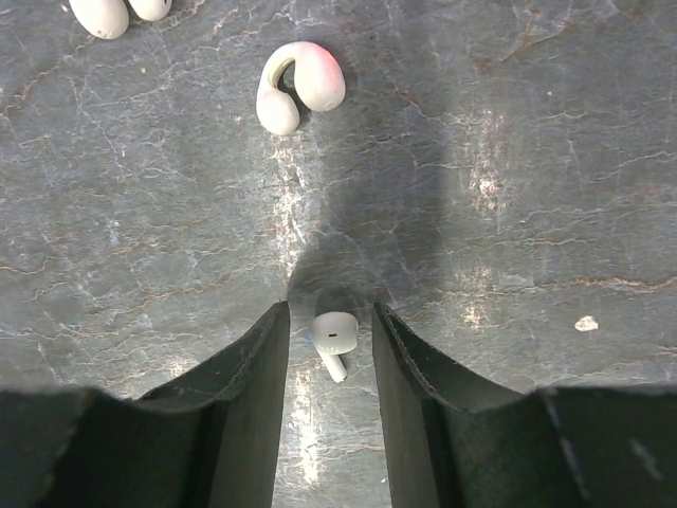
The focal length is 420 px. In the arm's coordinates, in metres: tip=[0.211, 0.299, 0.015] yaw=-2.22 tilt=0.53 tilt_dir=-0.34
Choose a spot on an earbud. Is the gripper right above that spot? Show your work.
Earbud: at (318, 76)
Spot straight below the gripper: (332, 308)
Error right in the image ≈ -0.001 m
Error up in the image ≈ 0.078 m
Image right, in the arm's axes = (cos(yaw), sin(yaw)) = (cos(-2.22), sin(-2.22)) = (-0.605, -0.797)
Image up, in the arm's axes = (-sin(yaw), cos(yaw)) = (0.797, -0.605)
Move = error right × image right + error up × image up = -0.001 × (-0.605, -0.797) + 0.078 × (0.797, -0.605) = (0.063, -0.046) m
Target = tip + move = (0.211, 0.299) + (0.063, -0.046) = (0.274, 0.253) m
Distance to move = √(0.063² + (-0.046)²) = 0.078 m
Lined up (within 0.02 m)? 0.078 ≥ 0.02, so no
